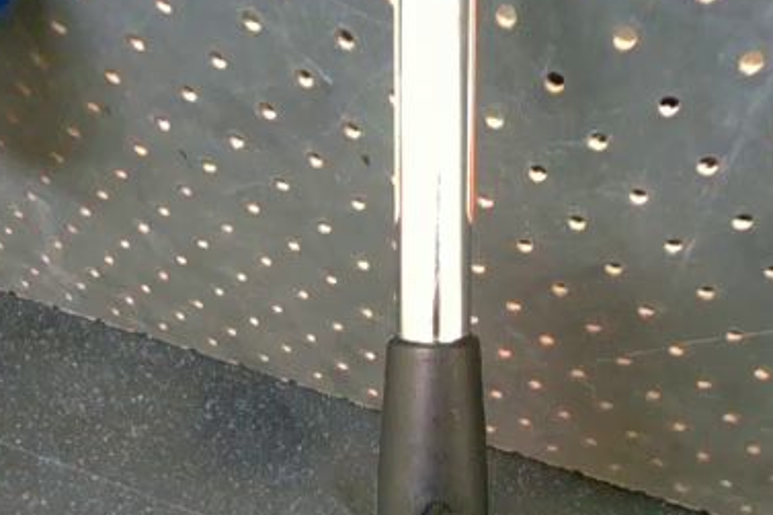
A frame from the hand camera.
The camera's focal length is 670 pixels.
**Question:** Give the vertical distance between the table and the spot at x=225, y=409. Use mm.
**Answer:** ~0 millimetres

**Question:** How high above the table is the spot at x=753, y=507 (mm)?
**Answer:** ~17 millimetres

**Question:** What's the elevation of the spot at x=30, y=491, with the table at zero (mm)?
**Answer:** ~0 millimetres

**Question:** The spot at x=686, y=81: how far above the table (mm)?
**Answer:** ~173 millimetres

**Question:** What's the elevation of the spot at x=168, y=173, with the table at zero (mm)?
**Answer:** ~107 millimetres

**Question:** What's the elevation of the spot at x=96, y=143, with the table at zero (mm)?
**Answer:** ~113 millimetres

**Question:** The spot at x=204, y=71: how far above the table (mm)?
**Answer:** ~149 millimetres

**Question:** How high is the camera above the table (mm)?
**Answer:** ~277 millimetres

